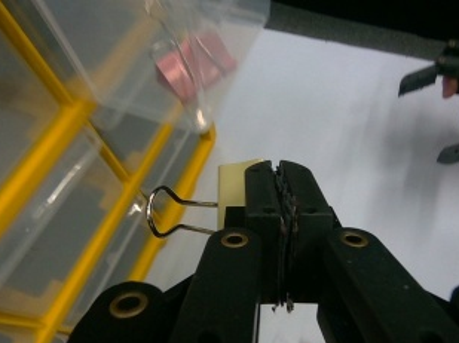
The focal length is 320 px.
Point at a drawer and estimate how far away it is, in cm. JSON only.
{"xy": [18, 239], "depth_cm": 17.5}
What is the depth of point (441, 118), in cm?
44.5
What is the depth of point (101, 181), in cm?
23.7
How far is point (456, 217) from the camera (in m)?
0.38
